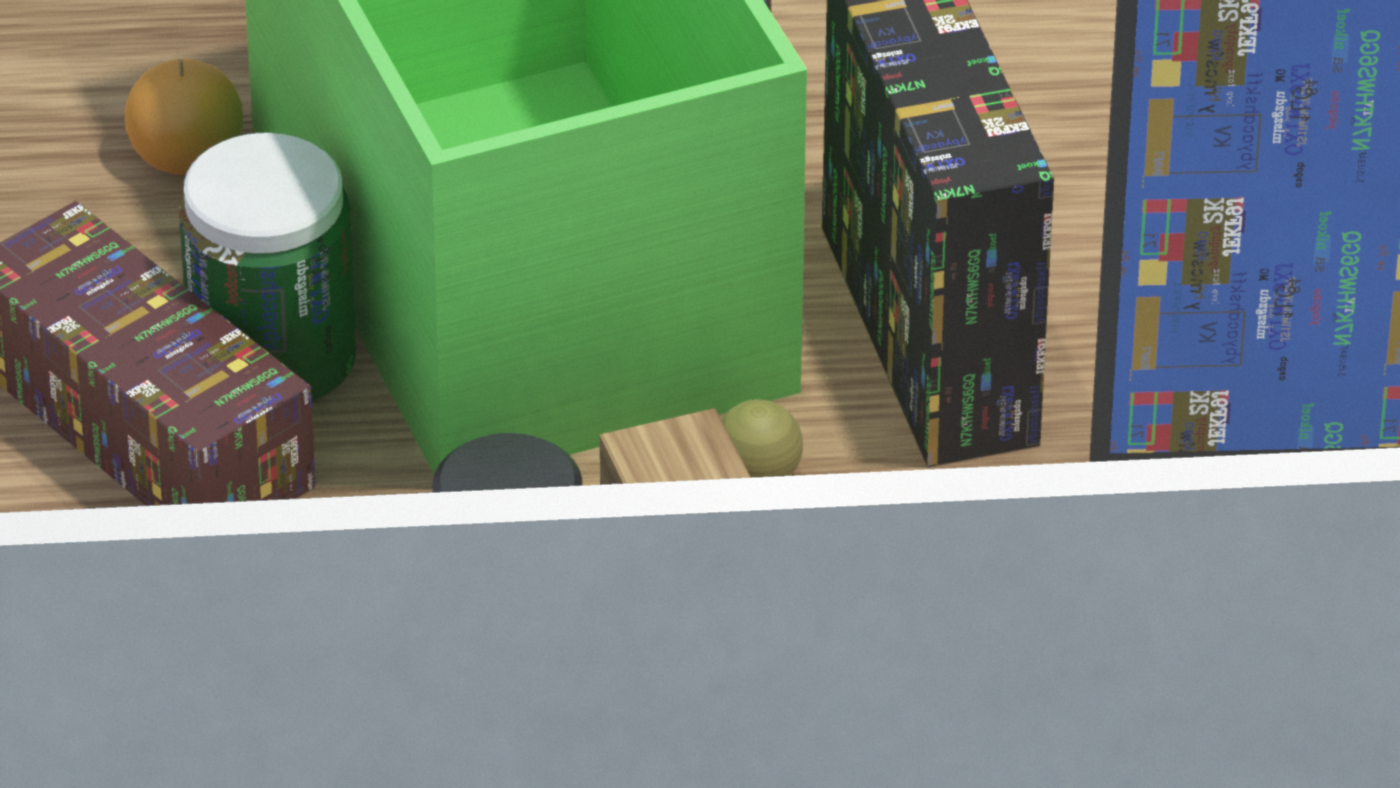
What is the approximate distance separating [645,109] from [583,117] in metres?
0.031

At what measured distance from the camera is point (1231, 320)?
3.203 meters

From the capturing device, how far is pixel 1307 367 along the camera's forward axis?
322.6 cm

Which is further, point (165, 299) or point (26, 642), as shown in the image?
point (165, 299)

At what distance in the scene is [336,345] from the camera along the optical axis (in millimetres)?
3427

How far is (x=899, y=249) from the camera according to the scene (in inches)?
133.21

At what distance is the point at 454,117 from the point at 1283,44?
665mm

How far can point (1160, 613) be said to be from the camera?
2898mm

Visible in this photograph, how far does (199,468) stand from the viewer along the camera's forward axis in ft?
10.898

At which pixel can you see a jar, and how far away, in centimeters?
(274,251), 336.4 centimeters

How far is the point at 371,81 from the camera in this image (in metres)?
3.321

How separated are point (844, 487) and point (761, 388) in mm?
593

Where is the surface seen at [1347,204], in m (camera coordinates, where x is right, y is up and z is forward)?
(0.310, 0.091, 3.156)

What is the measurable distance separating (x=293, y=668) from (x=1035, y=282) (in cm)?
60.3

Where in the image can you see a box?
(939, 220)

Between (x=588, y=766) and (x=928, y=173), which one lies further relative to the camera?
(x=928, y=173)

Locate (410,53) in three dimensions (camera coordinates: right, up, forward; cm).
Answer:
(-15.8, 18.6, 359.5)

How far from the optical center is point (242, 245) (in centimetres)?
336.2
